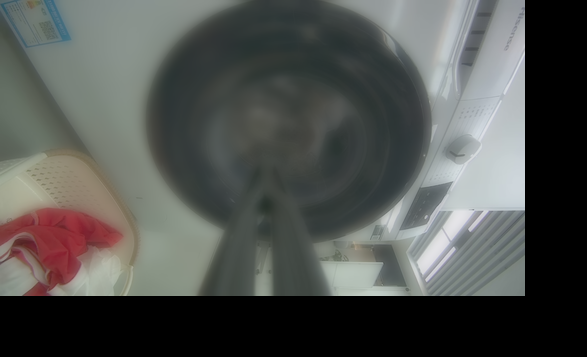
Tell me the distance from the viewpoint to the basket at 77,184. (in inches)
~15.2 inches
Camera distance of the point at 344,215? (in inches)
~18.0 inches
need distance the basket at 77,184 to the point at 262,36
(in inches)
~17.7 inches
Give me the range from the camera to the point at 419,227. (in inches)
~21.8 inches
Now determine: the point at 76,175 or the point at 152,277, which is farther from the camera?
the point at 152,277
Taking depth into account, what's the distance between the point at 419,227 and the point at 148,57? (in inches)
~31.0 inches
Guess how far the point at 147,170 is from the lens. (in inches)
~20.5 inches
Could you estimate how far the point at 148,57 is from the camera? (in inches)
~14.0 inches
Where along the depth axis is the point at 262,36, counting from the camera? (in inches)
~11.5 inches
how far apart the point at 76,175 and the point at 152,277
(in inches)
~22.9 inches
